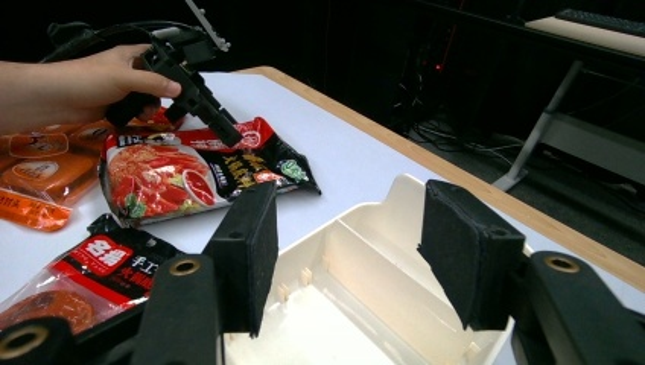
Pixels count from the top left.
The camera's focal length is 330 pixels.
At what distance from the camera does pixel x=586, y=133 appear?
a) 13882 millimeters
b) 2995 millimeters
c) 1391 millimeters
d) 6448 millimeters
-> c
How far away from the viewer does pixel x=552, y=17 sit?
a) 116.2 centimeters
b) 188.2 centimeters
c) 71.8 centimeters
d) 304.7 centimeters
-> a
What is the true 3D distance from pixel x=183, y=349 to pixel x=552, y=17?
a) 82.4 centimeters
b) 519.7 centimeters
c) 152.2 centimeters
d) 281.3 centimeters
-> c
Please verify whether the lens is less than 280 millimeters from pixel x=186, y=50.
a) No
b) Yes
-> a
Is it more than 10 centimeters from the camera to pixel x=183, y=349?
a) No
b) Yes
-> a
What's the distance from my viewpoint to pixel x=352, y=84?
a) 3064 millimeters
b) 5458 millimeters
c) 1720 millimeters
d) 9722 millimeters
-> c
